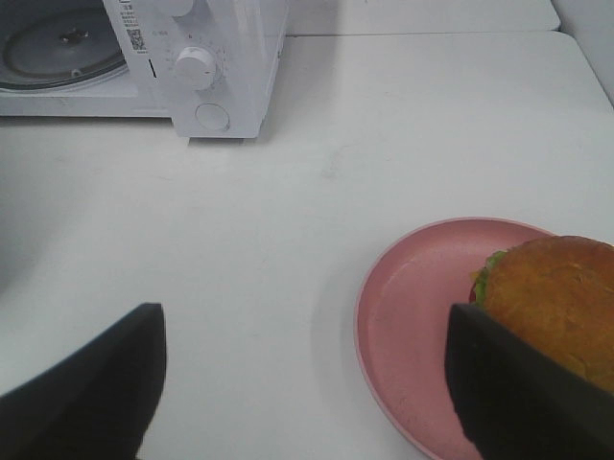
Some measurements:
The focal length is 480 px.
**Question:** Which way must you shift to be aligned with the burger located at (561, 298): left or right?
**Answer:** right

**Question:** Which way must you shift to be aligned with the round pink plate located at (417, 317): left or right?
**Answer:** right

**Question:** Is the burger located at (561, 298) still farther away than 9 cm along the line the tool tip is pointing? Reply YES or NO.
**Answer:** YES

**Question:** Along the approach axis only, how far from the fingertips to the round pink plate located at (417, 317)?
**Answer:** 21.8 cm

